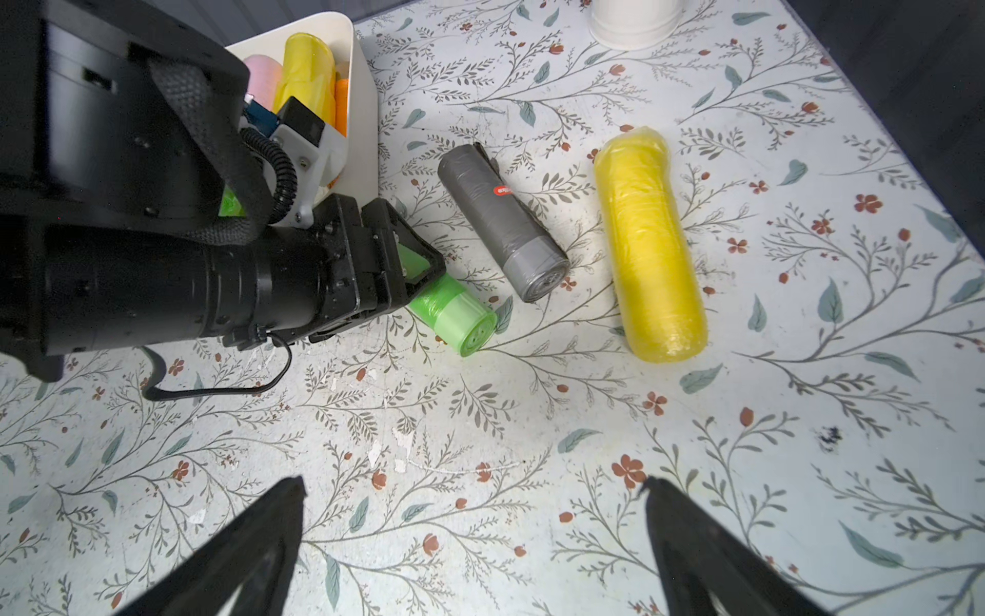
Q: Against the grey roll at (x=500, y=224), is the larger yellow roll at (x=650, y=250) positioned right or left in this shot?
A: right
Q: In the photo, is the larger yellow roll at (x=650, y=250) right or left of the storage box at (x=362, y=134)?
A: right
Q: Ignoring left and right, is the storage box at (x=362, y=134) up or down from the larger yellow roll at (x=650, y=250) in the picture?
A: up
